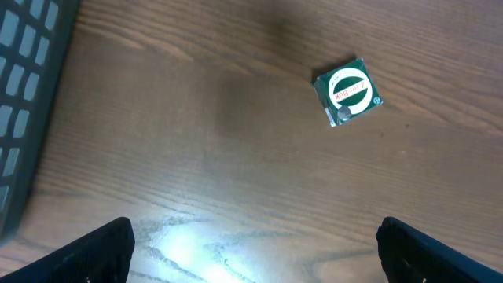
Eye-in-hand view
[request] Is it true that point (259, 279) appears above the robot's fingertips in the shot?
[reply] no
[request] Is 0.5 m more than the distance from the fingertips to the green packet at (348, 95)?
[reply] yes
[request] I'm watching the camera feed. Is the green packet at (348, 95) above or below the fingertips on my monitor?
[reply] above
